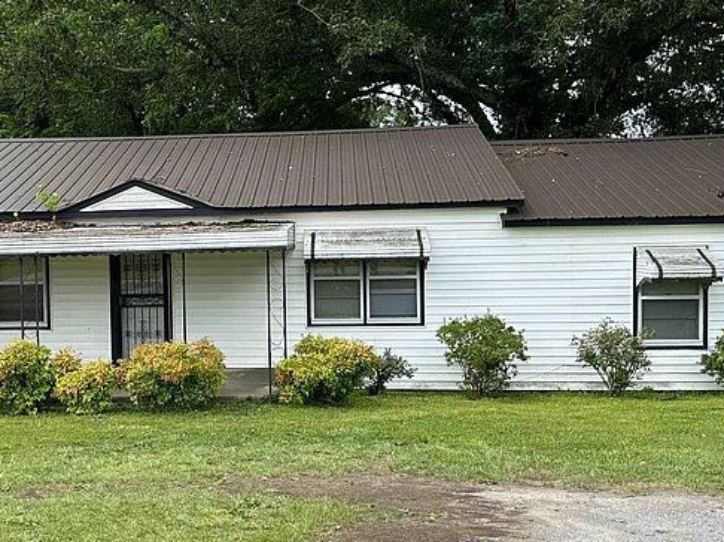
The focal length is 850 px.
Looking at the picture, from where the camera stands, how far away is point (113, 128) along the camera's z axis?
22214mm

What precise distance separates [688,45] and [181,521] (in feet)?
62.4

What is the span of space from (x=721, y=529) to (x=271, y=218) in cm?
838

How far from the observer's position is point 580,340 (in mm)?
13200

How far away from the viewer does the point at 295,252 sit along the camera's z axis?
13.3 meters

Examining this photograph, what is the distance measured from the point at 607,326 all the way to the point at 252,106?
1174 centimetres

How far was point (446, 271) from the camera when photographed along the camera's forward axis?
1323 cm

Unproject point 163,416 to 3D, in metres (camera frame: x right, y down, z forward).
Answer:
(-2.39, 1.75, 10.01)

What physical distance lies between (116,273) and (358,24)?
8.64 m

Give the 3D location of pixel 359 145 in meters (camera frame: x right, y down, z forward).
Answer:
(-0.09, -2.33, 16.04)

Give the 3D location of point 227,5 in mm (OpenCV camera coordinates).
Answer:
(-3195, -6271, 19938)

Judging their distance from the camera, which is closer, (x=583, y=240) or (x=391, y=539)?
(x=391, y=539)

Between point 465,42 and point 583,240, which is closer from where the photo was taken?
point 583,240

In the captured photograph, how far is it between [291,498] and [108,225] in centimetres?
776

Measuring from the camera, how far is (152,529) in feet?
18.7

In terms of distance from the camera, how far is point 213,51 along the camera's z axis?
810 inches

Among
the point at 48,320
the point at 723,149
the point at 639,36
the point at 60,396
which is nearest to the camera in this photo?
the point at 60,396

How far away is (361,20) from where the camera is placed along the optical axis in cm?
1897

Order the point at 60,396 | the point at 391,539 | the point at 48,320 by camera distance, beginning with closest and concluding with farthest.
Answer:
1. the point at 391,539
2. the point at 60,396
3. the point at 48,320

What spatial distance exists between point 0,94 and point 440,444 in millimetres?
16001

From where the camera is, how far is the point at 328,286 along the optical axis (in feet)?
43.6

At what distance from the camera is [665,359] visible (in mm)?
13312

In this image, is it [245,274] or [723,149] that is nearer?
[245,274]
